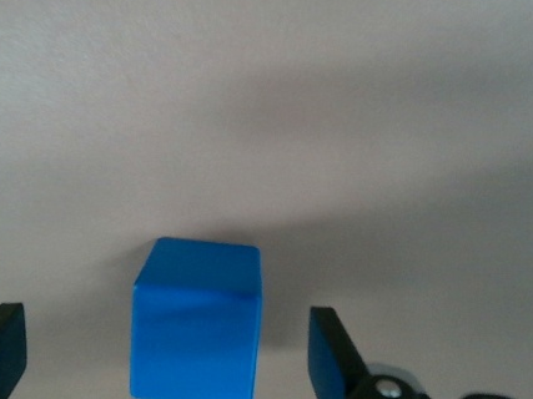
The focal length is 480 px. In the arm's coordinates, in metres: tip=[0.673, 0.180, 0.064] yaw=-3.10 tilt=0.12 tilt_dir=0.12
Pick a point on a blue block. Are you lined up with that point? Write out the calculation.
Blue block: at (197, 326)
Where the gripper would land: (179, 297)
Gap right in the picture: about 0.007 m
Gap up in the picture: about -0.011 m
Picture right, in the arm's axes = (cos(yaw), sin(yaw)) = (cos(-3.10), sin(-3.10)) = (-0.999, -0.042)
Picture up, in the arm's axes = (-sin(yaw), cos(yaw)) = (0.042, -0.999)
Move = gap right * picture right + gap up * picture up = 0.007 * (-0.999, -0.042) + (-0.011) * (0.042, -0.999) = (-0.007, 0.011) m
New position = tip + move = (0.673, 0.180) + (-0.007, 0.011) = (0.666, 0.191) m
Distance to move = sqrt((-0.007)^2 + 0.011^2) = 0.013 m
Lined up (within 0.02 m)? 0.013 < 0.02, so yes
